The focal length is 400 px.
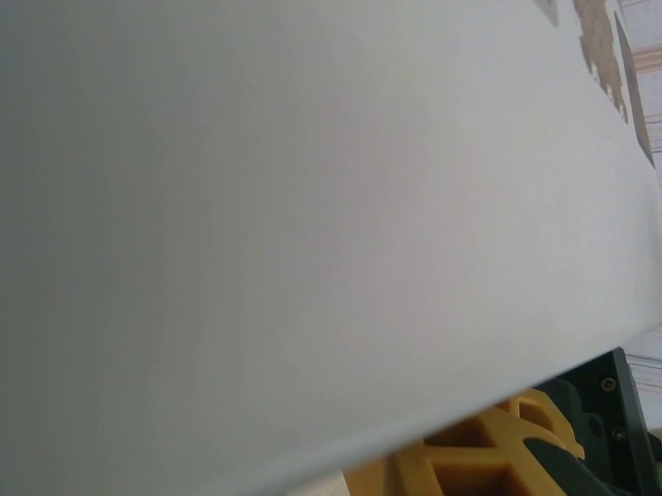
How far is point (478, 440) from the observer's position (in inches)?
2.46

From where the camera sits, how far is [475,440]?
2.48 inches

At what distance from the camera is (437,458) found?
58mm

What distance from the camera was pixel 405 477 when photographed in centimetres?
5.8

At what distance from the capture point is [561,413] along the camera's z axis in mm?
120

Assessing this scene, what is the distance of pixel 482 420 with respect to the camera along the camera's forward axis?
0.218 ft

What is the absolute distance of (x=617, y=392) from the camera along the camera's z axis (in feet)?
0.44
